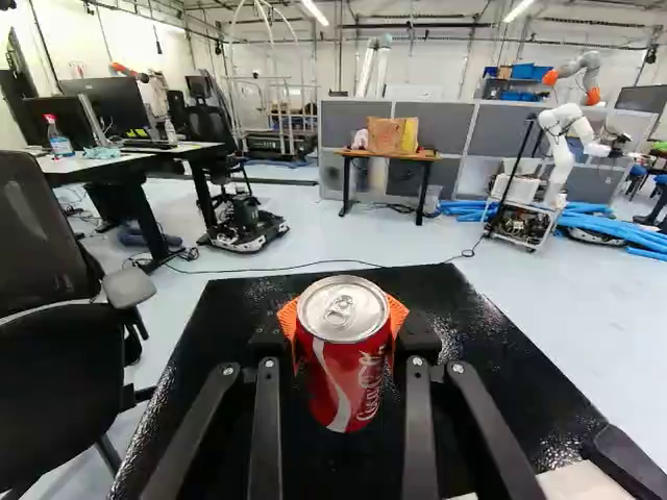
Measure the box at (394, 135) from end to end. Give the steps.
Actual size ≈ 42.3 cm
Edges: (369, 135), (417, 135)
Apparent size = 417 - 369 = 48 px
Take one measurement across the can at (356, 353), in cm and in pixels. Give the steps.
Actual size ≈ 4.7 cm
Edges: (302, 353), (387, 353)
Apparent size = 387 - 302 = 85 px
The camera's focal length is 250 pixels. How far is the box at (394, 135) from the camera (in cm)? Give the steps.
Distance = focal length × actual size / apparent size = 250 × 42.3 / 48 = 220.3 cm
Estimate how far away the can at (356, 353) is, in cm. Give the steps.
Distance = focal length × actual size / apparent size = 250 × 4.7 / 85 = 13.8 cm
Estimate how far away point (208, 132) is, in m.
2.20
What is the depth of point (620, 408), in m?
1.06
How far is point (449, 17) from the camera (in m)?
5.62
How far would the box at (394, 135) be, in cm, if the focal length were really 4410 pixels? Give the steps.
Distance = focal length × actual size / apparent size = 4410 × 42.3 / 48 = 3886.3 cm
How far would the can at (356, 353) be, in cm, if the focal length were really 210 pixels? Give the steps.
Distance = focal length × actual size / apparent size = 210 × 4.7 / 85 = 11.6 cm
